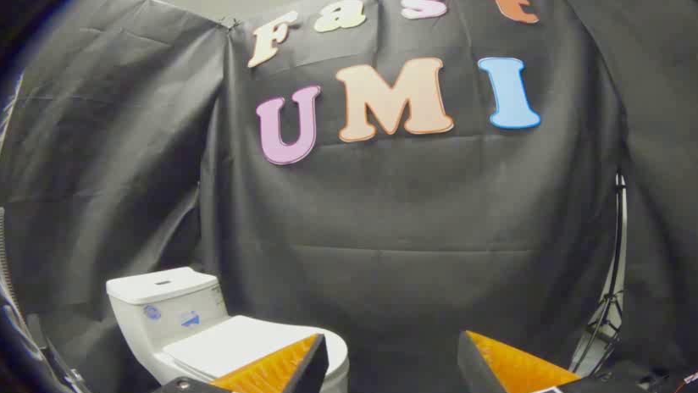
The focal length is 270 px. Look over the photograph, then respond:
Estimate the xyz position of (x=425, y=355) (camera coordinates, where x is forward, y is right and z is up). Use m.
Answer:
(0.749, 0.236, -0.618)

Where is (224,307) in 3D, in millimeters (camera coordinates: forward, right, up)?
(920, -523, -485)

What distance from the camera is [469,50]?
74.4 centimetres

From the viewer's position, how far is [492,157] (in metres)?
0.709

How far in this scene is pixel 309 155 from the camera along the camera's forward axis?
91.8 centimetres

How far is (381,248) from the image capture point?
809mm

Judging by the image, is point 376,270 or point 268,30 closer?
point 376,270

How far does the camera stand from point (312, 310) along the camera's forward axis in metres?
0.891

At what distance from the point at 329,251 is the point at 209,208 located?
0.584 metres

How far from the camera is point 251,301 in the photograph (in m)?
1.004

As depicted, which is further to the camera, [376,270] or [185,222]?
[185,222]

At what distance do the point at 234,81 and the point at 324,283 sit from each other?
1.080m

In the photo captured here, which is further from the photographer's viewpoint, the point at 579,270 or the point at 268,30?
the point at 268,30

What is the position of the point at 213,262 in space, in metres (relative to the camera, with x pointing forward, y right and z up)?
(1.043, -0.602, -0.304)

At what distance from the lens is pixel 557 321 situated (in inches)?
25.36

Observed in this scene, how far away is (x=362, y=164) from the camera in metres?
0.846

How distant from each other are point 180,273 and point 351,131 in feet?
3.070

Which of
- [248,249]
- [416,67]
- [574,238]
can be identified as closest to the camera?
[574,238]

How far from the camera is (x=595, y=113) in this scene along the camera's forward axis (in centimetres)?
59.0

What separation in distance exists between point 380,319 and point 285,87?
103.0 centimetres

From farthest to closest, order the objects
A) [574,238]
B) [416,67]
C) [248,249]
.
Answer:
[248,249] → [416,67] → [574,238]

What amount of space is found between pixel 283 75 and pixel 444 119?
67.6cm

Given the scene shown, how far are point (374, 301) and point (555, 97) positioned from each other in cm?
97.3
